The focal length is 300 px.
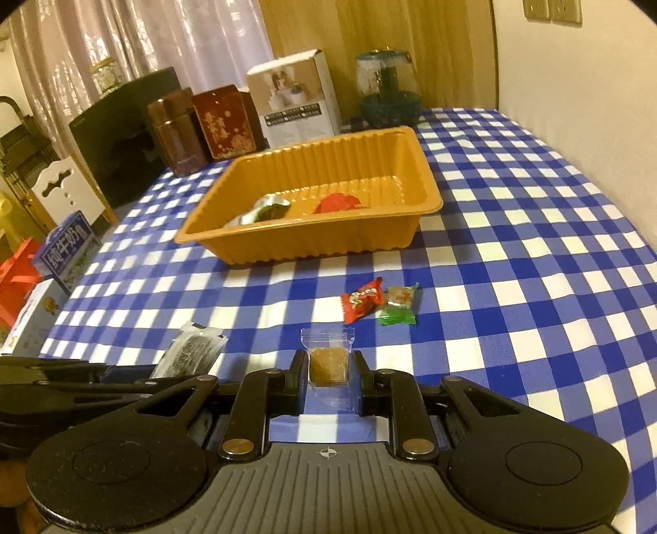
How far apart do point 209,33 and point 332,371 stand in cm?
164.9

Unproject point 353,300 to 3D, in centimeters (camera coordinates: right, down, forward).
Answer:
(2.1, 1.3, 26.1)

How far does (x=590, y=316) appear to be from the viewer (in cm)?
19.8

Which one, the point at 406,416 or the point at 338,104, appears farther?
the point at 338,104

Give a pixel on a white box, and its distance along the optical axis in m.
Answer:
[294, 98], 0.484 m

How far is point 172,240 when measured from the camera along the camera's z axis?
0.43m

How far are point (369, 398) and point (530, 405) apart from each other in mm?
160

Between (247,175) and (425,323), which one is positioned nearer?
(425,323)

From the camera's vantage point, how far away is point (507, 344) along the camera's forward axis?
208 millimetres

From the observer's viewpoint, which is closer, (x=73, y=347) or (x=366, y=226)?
(x=366, y=226)

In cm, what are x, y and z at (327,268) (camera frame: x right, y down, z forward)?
(-0.1, -1.6, 31.2)

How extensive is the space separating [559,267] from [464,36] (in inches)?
22.81

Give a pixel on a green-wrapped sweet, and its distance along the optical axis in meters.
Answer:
(398,306), 0.242 meters

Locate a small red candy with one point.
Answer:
[364,300]

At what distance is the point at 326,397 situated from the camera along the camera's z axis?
0.13 m

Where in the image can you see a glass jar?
[388, 88]

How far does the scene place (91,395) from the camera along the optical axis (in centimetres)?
9.6

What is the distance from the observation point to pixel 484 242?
0.952 ft

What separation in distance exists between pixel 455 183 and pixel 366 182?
12.5 centimetres

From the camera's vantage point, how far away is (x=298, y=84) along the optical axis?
1.514 ft

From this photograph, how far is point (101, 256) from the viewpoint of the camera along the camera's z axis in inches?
17.83
